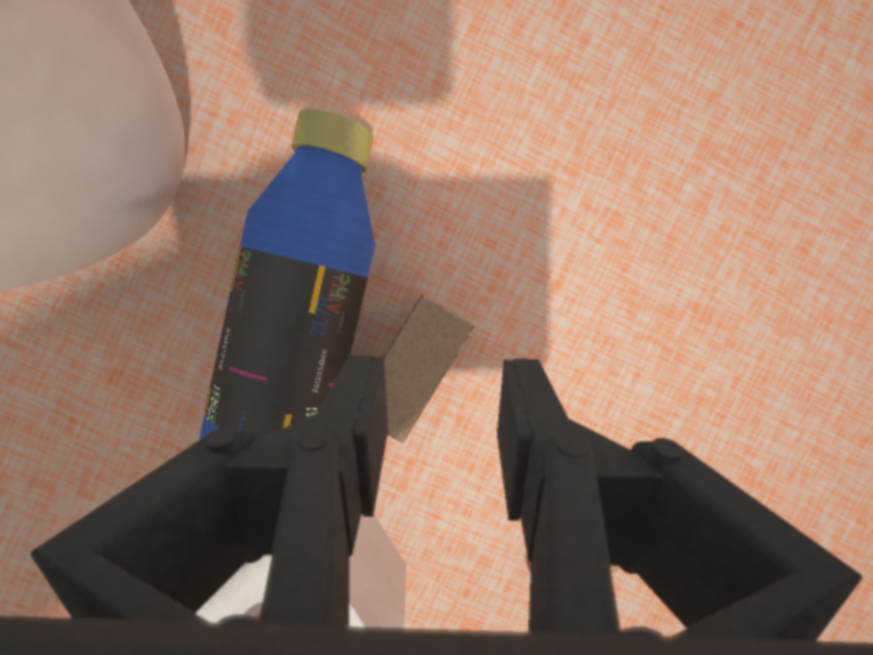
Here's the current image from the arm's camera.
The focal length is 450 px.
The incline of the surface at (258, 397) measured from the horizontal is 0°.
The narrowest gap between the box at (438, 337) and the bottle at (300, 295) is 6 millimeters.
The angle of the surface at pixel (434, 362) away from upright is 90°.
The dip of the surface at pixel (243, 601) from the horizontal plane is 0°.
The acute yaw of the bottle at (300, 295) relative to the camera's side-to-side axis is 76°.
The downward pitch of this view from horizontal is 85°.
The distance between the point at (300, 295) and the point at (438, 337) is 60 millimeters.
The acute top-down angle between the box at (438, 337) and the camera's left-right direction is 59°.
